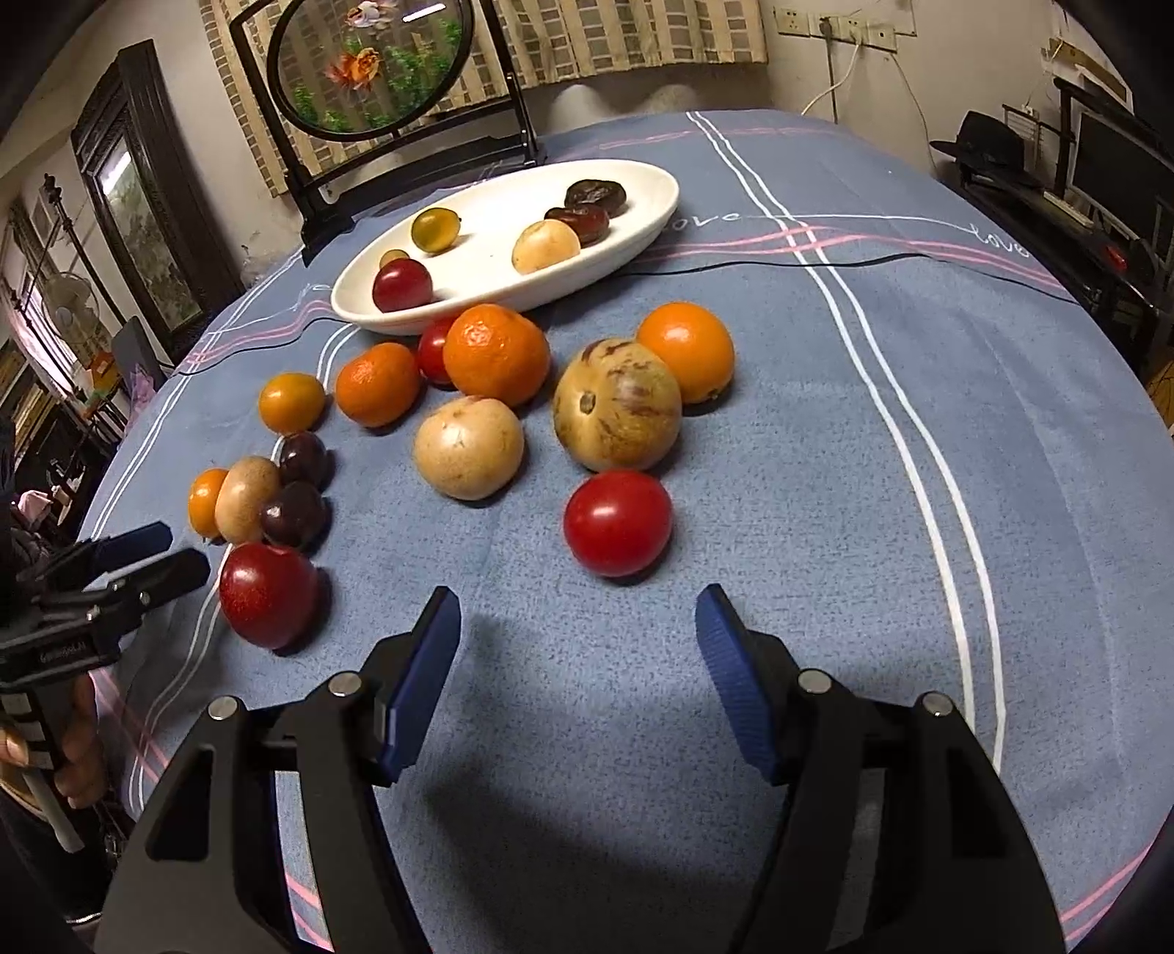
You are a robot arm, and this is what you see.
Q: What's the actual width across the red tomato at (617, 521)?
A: The red tomato at (617, 521): about 3.0 centimeters.
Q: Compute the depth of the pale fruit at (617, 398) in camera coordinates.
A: 13.3 centimeters or so.
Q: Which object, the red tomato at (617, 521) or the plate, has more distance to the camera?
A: The plate is farther.
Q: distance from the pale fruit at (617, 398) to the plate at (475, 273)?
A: About 20.7 centimeters, straight-line.
